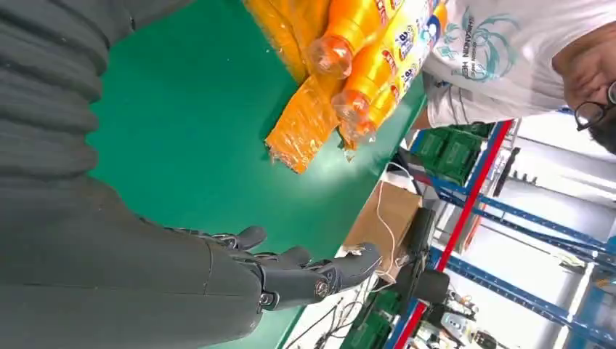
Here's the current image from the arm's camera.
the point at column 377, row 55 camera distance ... 467 mm
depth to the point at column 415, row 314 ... 2251 mm
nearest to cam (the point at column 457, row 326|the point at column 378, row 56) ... The point at column 378, row 56
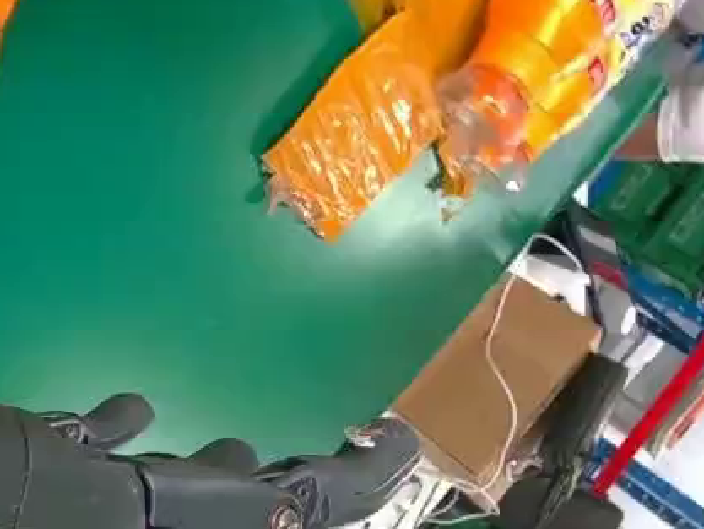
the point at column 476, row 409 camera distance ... 802 mm
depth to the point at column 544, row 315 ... 834 mm
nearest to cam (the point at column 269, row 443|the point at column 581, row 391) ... The point at column 269, row 443
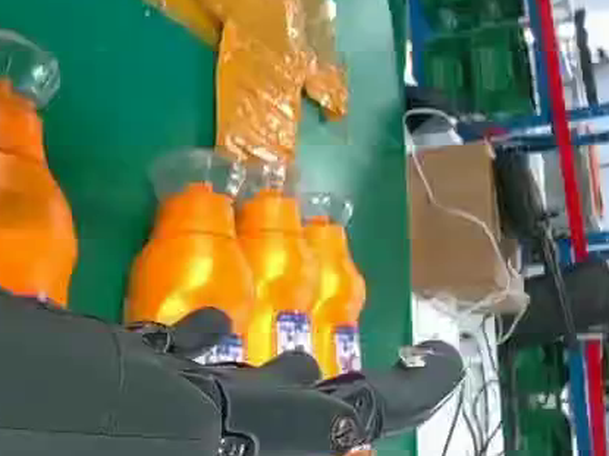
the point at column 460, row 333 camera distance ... 1065 mm
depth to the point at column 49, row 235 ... 271 mm
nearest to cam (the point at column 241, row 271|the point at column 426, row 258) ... The point at column 241, row 271
